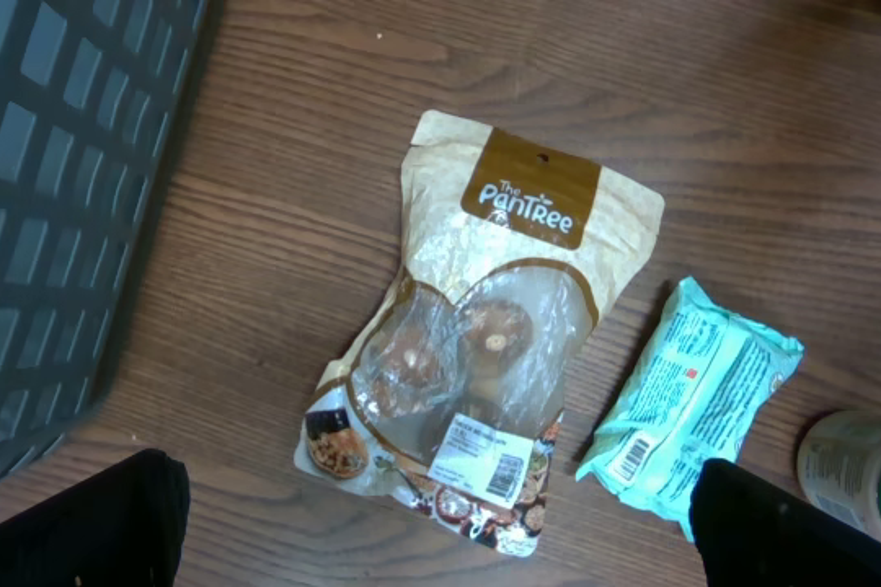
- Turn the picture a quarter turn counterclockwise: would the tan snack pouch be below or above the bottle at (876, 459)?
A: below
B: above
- A
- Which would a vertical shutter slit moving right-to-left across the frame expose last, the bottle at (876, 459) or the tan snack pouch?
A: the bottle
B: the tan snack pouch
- B
